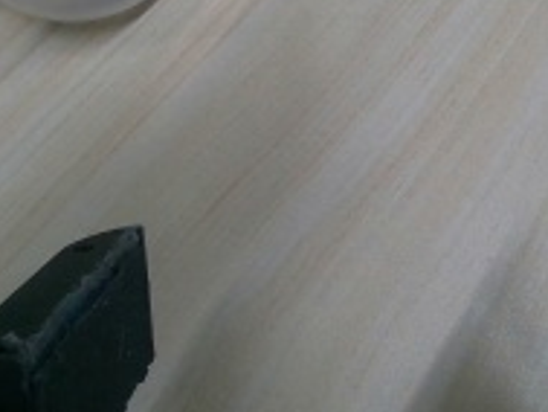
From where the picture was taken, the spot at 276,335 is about 121 mm away.
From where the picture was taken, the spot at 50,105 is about 142 mm away.
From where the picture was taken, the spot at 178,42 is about 151 mm away.
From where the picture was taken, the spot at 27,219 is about 130 mm away.
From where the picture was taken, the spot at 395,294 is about 125 mm away.
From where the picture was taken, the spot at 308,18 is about 156 mm away.
